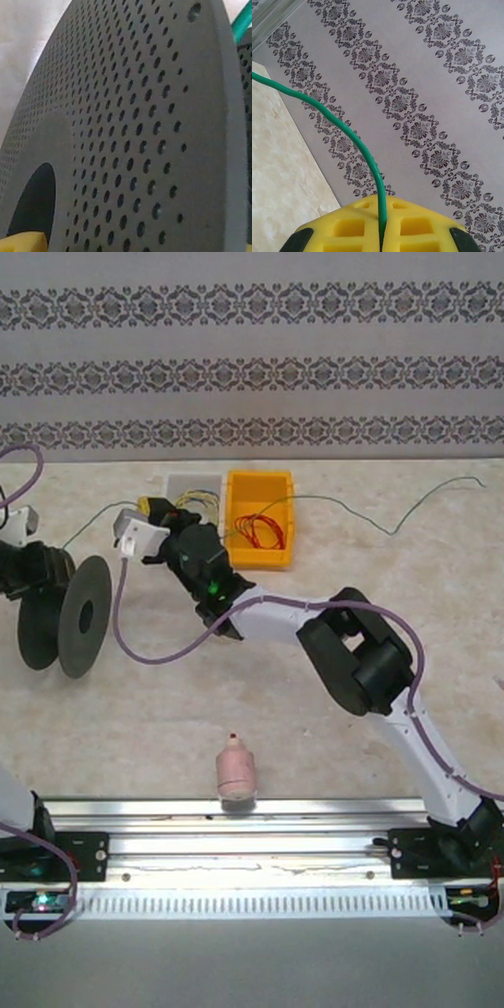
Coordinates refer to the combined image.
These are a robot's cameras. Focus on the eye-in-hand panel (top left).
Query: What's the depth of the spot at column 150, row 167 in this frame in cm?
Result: 7.7 cm.
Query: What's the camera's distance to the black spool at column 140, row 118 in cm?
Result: 8.6 cm.
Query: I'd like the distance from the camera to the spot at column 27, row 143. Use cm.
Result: 15.3 cm.
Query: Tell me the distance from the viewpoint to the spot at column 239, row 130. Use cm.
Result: 6.3 cm.
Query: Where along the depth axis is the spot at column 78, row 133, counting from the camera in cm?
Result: 11.1 cm.
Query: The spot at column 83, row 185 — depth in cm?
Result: 9.8 cm.
